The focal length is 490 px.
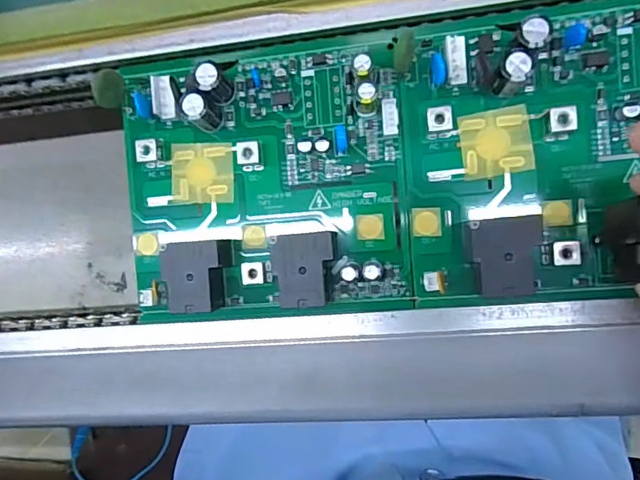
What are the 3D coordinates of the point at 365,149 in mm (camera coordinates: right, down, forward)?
(20, -40, 221)

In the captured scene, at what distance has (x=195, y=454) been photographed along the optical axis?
0.39m

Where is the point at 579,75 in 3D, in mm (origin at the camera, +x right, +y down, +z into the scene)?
(107, -68, 210)

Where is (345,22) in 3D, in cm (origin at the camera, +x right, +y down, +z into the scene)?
(1.1, -9.4, 21.7)

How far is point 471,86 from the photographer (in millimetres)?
216

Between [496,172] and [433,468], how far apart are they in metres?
0.18

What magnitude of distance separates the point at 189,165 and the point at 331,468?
0.20 m

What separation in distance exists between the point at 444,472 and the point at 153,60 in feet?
0.91

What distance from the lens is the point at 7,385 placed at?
0.23 m

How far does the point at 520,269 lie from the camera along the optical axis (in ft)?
0.64

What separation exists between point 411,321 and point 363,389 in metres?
0.04

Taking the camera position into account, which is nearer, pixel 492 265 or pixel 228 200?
pixel 492 265

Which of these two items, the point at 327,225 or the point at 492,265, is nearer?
the point at 492,265

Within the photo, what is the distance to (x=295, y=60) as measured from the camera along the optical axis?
224 millimetres

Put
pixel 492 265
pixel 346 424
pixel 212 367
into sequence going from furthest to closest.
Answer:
pixel 346 424
pixel 212 367
pixel 492 265

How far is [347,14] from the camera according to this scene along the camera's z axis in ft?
0.70

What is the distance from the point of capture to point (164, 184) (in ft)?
0.77

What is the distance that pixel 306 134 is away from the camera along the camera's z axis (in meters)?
0.22

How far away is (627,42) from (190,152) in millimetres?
191

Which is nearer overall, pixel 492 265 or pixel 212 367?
pixel 492 265

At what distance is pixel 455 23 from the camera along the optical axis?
21.9 centimetres

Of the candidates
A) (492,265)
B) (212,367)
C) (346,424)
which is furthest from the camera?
(346,424)

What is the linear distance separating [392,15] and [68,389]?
0.23m
